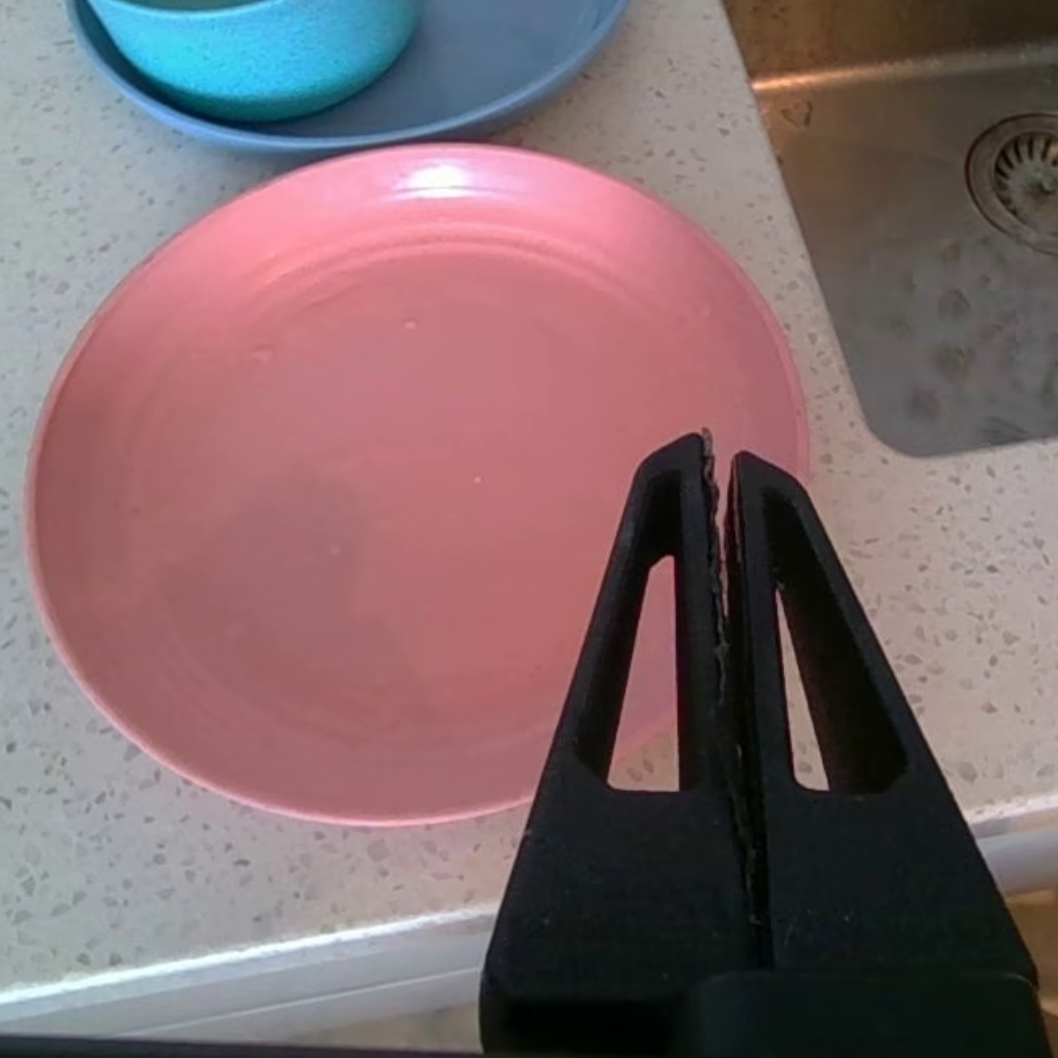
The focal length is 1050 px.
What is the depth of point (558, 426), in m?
0.307
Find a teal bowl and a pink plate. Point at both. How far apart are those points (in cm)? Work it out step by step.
Teal bowl: at (255, 15), depth ≈ 31.1 cm
Pink plate: at (384, 374), depth ≈ 31.3 cm
Gap in the image plane ≈ 11.4 cm
Depth gap = 31.3 - 31.1 = 0.2 cm
Total distance = sqrt(gap in the image plane^2 + depth gap^2) = sqrt(11.4^2 + 0.2^2) = 11.4 cm
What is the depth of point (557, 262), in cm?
32.3
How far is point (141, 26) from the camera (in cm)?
31.0
